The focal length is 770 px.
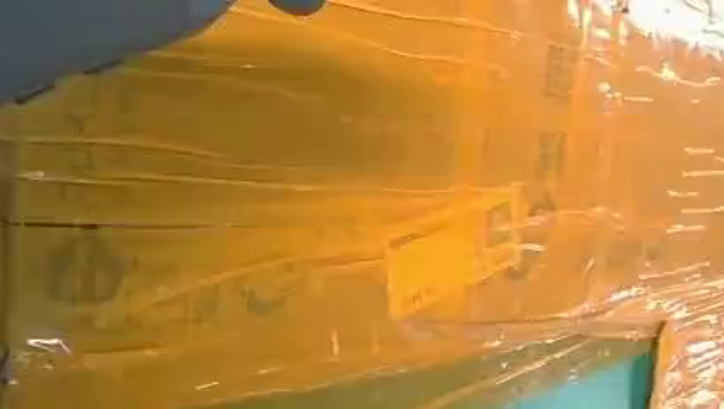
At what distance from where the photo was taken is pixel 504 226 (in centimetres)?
32.0

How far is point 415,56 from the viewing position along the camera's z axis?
0.889ft

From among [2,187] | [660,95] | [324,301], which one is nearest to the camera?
[2,187]

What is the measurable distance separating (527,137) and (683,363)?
0.226 meters

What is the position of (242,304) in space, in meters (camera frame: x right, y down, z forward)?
(-0.035, 0.030, 0.239)

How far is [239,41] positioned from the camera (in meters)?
0.224

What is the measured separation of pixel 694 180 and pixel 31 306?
370 mm

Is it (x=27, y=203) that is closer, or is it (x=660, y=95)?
(x=27, y=203)

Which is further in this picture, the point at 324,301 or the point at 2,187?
the point at 324,301

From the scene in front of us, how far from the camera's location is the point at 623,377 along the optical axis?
0.419 metres

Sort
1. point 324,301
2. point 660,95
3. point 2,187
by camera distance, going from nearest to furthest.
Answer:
1. point 2,187
2. point 324,301
3. point 660,95

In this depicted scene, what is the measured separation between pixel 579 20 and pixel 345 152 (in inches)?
5.78

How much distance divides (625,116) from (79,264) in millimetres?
274

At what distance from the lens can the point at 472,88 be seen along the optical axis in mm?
294

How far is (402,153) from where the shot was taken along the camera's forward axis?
0.902 ft

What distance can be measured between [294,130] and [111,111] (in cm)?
5.8

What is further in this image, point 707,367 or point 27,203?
point 707,367

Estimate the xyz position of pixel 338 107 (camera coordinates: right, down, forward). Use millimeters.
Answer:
(-7, -32, 252)

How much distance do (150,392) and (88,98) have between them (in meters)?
0.083

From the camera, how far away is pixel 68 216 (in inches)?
7.84

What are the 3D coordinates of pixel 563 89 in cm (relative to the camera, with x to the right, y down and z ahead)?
(9.1, -5.2, 33.5)

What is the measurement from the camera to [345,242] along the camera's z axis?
263 mm

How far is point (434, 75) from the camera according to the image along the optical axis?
0.279 metres
